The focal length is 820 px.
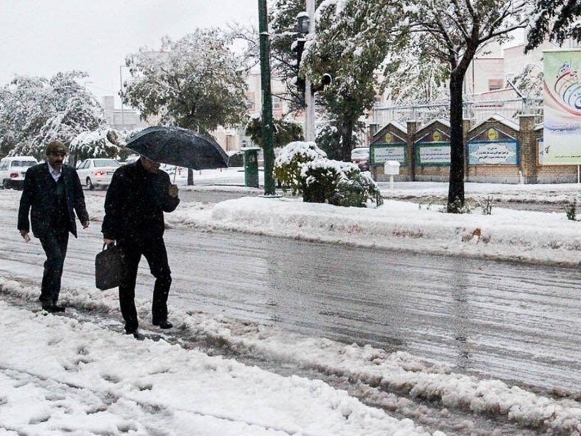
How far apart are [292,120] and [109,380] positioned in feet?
98.6

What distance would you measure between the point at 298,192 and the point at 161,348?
1140 cm

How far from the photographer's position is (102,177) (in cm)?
3740

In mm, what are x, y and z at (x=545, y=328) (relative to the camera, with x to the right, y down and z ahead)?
(2338, 1017, 7449)

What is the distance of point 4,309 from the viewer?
8.27 metres

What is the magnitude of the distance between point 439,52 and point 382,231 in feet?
15.2

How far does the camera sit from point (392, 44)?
15.8m

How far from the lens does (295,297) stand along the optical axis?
9.28 metres

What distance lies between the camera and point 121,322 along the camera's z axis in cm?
784

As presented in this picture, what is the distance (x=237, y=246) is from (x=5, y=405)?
9143 millimetres

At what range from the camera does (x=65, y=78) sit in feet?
173

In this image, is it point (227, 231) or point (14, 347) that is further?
point (227, 231)

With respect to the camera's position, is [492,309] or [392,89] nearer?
[492,309]

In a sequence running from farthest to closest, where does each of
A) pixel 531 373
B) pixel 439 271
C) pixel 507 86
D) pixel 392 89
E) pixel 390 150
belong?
pixel 507 86, pixel 390 150, pixel 392 89, pixel 439 271, pixel 531 373

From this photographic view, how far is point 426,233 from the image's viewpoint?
1409 cm

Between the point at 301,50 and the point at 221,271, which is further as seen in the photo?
the point at 301,50

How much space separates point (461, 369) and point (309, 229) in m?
9.77

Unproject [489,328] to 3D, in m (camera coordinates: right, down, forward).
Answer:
(1.84, 1.02, 7.52)

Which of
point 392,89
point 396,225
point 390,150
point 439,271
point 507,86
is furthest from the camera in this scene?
point 507,86

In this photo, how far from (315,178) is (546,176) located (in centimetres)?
1662

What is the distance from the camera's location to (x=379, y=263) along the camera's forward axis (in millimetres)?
11999

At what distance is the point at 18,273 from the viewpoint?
1113cm

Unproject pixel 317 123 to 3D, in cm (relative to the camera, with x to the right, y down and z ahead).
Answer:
(156, -541, 4670)
